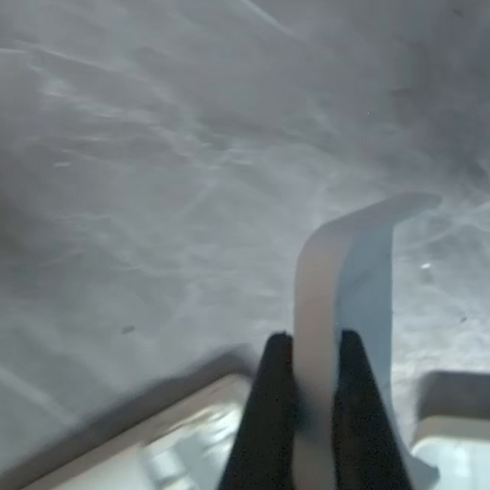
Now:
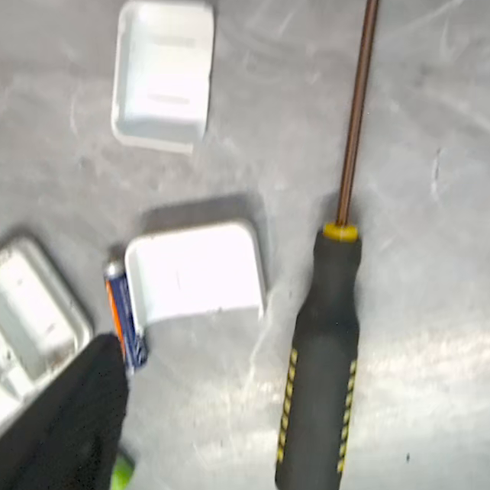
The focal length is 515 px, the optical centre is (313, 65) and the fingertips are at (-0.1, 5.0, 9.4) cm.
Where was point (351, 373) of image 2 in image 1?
out of view
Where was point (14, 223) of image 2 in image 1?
[222, 346]
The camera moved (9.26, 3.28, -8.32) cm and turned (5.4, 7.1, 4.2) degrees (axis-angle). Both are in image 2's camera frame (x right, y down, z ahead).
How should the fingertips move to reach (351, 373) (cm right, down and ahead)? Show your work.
In image 1: out of view, so can't triangulate
Depth by eye ≈ 19.1 cm
Right of the camera ≈ 1.4 cm
Down from the camera ≈ 10.7 cm
From the fingertips = (right, down, depth) - fingertips = (1.4, 10.7, 19.1) - (-0.1, 5.0, 9.4) = (1.5, 5.7, 9.7) cm
Is that point where the fingertips would close? no
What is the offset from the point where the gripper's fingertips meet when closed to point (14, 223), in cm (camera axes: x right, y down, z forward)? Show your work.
In image 1: (222, 346)
Lens distortion: small
Without the rotation = (222, 346) rotated by (-5.4, -7.1, -4.2) degrees = (172, 431)
Disparity in y = 431 - 223 = 208 px
Pixels from centre = 431 - 65 = 366 px
Depth = (focal length × move down - pixels from centre × move ahead) / disparity = (515 × 3.28 - 366 × (-8.32)) / 208 = (1689.2 - (-3045.12)) / 208 = 4734.32 / 208 = 22.8 cm
Right of the camera ≈ -13.2 cm
Down from the camera ≈ 6.6 cm
From the fingertips = (right, down, depth) - fingertips = (-13.2, 6.6, 22.8) - (-0.1, 5.0, 9.4) = (-13.1, 1.6, 13.4) cm
Is that point where the fingertips would close? no
